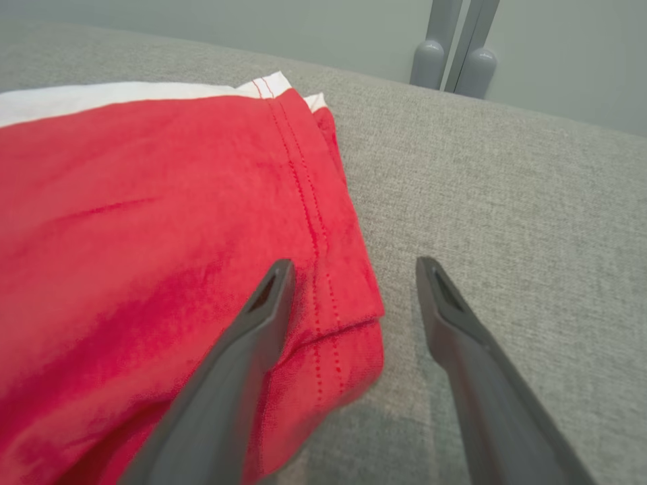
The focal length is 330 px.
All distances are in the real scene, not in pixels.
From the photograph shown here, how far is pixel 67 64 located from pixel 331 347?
0.238 metres

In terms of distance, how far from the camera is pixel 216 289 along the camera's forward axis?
110mm

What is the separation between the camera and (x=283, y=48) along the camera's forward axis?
0.509 meters

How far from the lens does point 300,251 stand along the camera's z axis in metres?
0.118

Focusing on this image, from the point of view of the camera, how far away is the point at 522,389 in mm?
63

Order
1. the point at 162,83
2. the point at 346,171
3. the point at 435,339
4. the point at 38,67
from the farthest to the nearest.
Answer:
the point at 38,67 → the point at 162,83 → the point at 346,171 → the point at 435,339

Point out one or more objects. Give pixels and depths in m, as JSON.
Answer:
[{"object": "double-stitched leg hem", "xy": [315, 222], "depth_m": 0.125}]

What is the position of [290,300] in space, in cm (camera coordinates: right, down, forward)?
(-1.0, 1.8, 10.1)

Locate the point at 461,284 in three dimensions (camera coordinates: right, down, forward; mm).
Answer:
(50, 15, 117)

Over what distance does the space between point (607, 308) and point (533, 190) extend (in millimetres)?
58

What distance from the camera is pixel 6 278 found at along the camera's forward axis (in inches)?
4.20

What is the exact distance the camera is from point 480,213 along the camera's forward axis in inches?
5.33

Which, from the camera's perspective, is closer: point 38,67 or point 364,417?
point 364,417

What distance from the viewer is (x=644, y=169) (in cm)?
15.4

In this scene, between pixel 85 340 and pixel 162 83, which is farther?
pixel 162 83

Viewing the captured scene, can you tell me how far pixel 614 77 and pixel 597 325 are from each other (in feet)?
1.478

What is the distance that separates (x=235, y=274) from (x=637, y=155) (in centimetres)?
20.8

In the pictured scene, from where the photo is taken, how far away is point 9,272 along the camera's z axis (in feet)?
0.355
